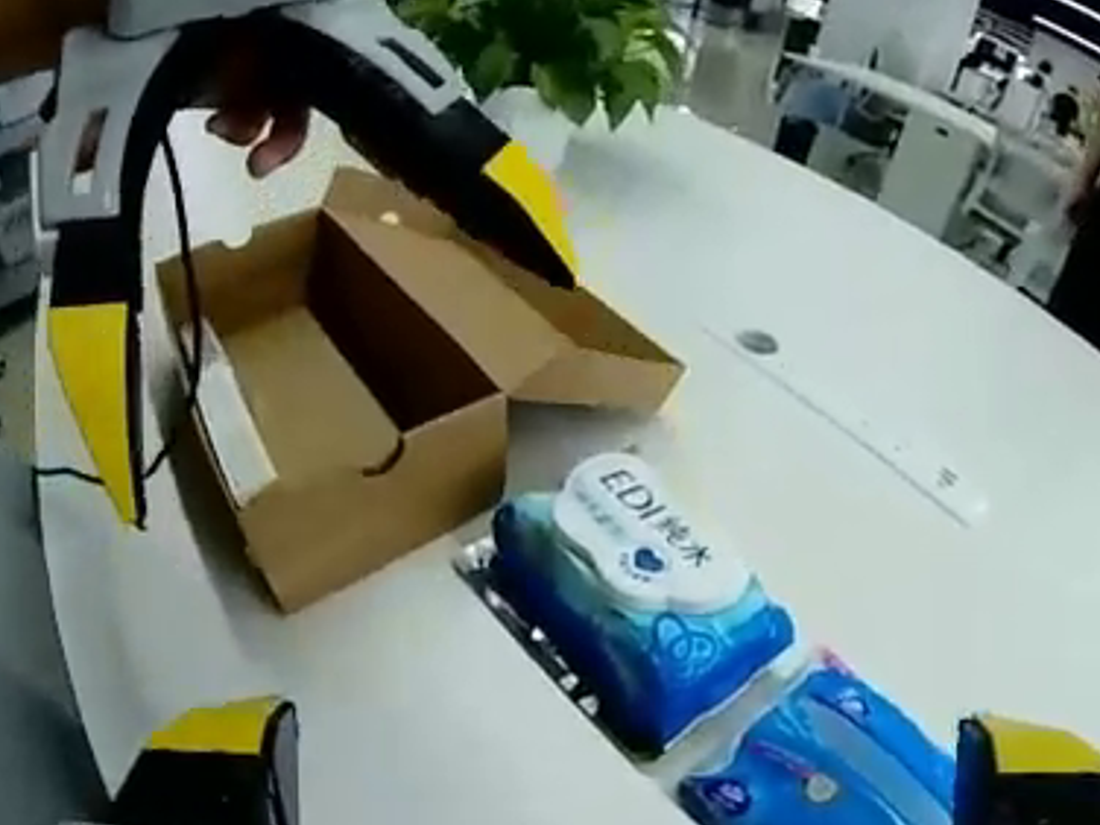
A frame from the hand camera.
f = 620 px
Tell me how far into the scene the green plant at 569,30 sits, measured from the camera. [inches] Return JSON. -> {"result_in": 24.5}
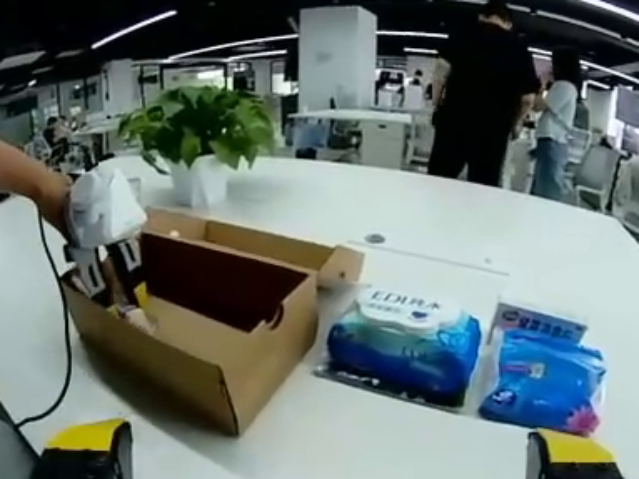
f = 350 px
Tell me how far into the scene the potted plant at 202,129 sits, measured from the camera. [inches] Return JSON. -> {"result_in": 27.7}
